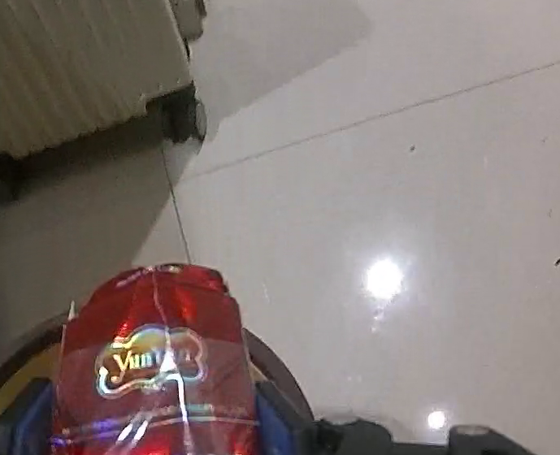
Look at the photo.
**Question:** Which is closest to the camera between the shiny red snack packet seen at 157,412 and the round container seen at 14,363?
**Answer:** It looks like the shiny red snack packet is nearer.

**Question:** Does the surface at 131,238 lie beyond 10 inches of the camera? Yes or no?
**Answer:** yes

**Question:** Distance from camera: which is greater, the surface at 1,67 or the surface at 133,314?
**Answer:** the surface at 1,67

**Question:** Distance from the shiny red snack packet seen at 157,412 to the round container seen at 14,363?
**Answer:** 11.8 inches

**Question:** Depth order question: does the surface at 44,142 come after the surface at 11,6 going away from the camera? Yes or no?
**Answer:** yes

